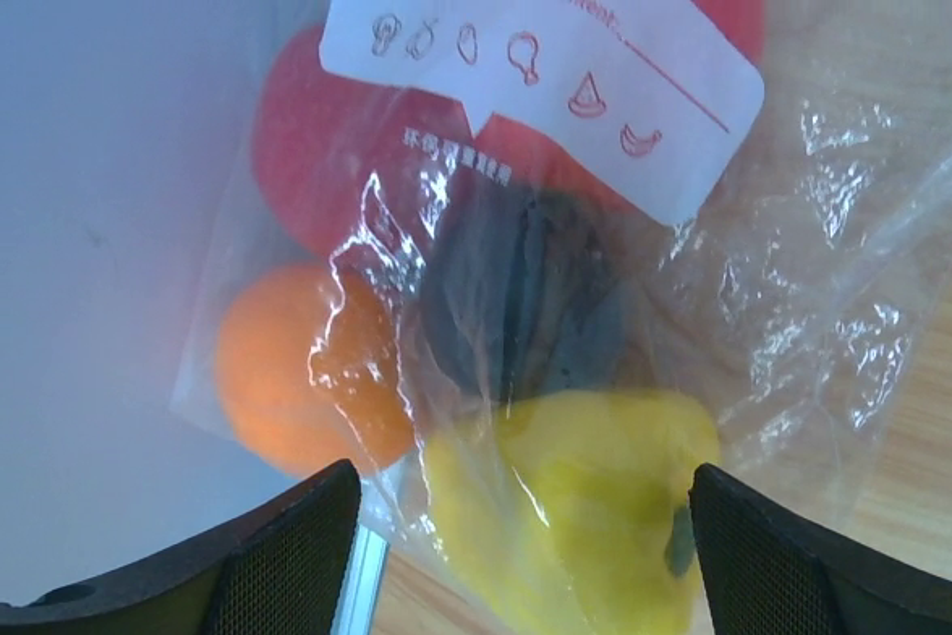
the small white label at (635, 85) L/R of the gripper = right
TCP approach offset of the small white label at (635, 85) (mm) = 54
